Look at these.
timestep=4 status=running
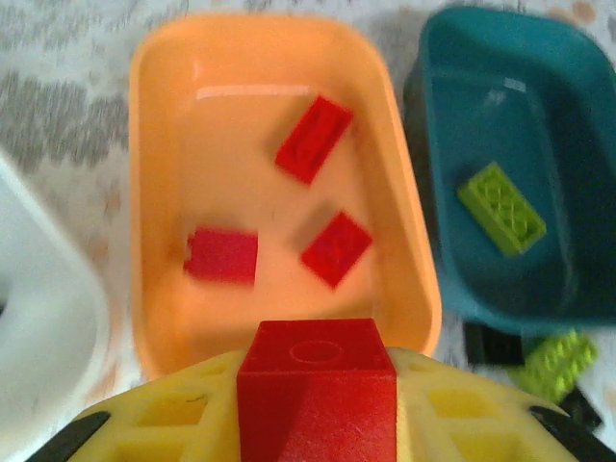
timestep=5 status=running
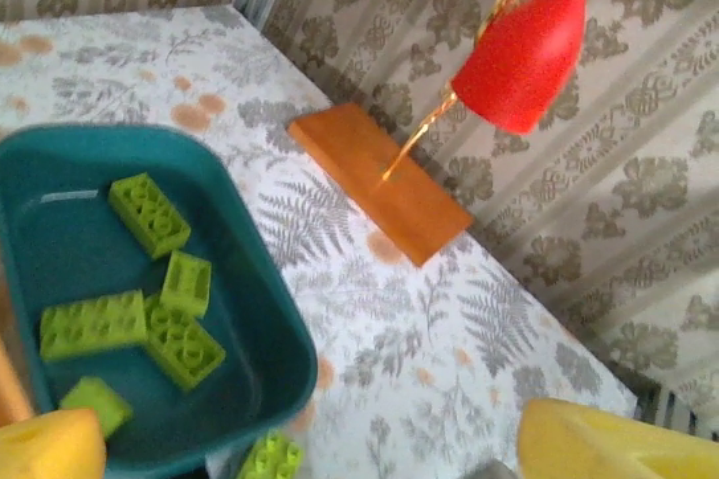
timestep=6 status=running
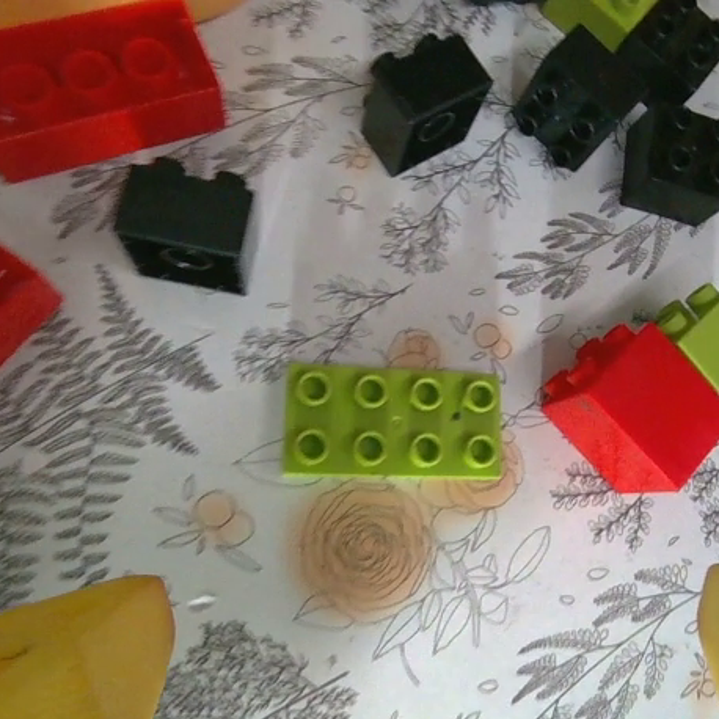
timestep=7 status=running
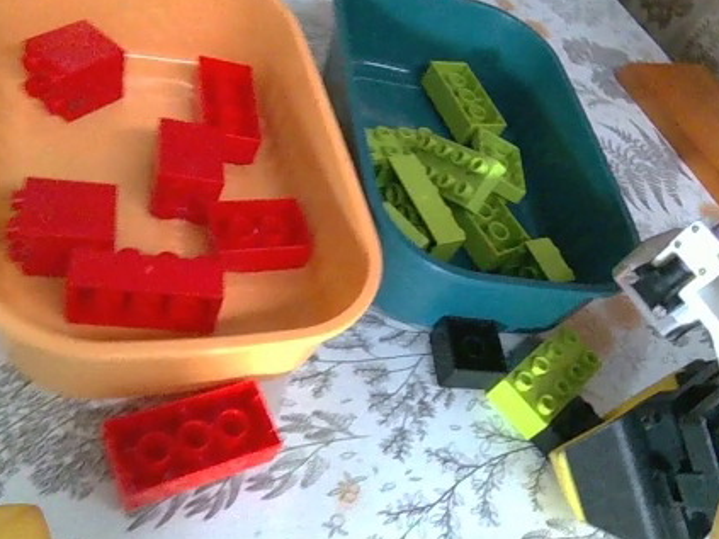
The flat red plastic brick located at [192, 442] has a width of 3.6 centimetres.
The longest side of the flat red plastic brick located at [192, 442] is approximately 6.5 centimetres.
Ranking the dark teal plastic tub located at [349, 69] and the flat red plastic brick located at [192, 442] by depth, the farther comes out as the dark teal plastic tub.
